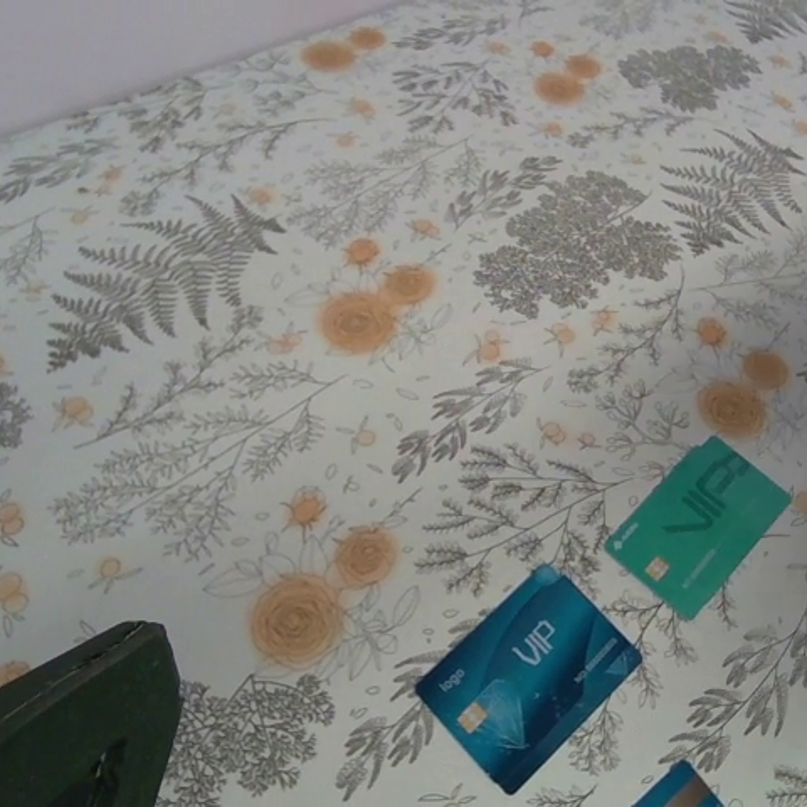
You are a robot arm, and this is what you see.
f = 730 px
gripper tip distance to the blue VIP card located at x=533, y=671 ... 0.244m.
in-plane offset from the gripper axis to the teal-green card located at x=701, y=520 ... 0.097m right, then 0.142m down.
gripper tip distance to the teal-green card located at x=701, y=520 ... 0.298m.
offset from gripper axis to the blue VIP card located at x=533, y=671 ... 0.009m right, then 0.174m down.
